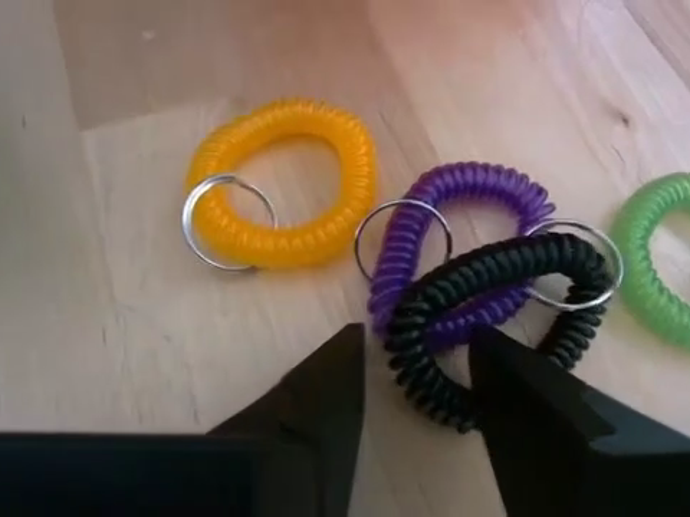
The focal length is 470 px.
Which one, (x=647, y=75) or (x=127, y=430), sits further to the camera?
(x=647, y=75)

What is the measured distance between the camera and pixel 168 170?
15.4cm

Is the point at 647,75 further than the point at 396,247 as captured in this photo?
Yes

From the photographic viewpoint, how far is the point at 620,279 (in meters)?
0.13

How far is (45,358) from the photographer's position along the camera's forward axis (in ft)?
0.43

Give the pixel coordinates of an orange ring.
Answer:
[283, 178]

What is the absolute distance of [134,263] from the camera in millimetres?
141

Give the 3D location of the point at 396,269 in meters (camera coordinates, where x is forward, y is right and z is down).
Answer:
(0.123, 0.014, 0.003)

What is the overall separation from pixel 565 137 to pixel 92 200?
0.16 meters

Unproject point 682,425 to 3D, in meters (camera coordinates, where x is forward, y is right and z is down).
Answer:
(0.121, 0.092, 0.046)

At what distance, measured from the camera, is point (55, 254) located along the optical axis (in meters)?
0.14

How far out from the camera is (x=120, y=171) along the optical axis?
154 mm

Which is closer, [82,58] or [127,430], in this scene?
[127,430]

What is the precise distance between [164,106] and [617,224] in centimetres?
15.5

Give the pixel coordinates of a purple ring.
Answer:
(460, 230)

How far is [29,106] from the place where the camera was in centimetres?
16.4

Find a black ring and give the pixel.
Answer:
(496, 308)

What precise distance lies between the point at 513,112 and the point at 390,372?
102mm

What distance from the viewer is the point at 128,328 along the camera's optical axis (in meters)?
0.13

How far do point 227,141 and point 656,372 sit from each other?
14.4cm
